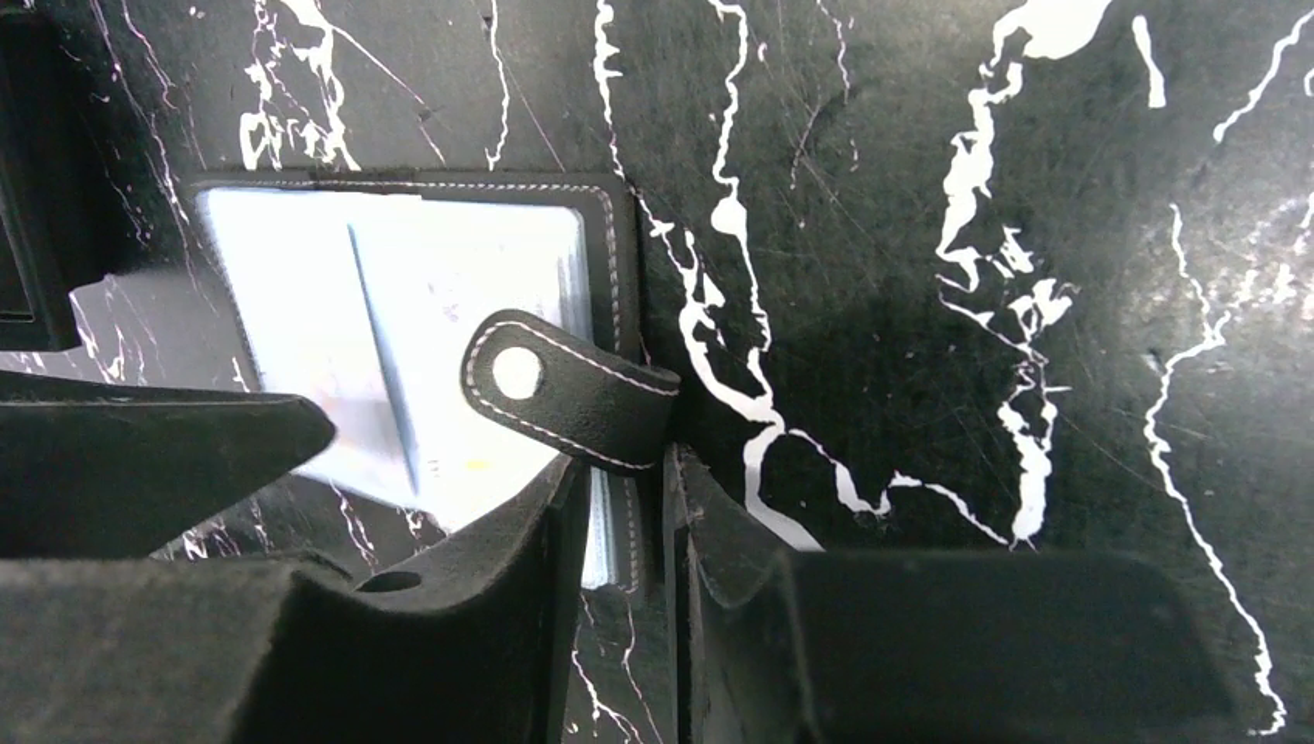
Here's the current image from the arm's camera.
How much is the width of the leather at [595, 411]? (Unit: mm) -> 21 mm
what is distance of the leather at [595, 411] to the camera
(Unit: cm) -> 12.9 cm
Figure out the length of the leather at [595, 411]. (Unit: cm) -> 4.1 cm
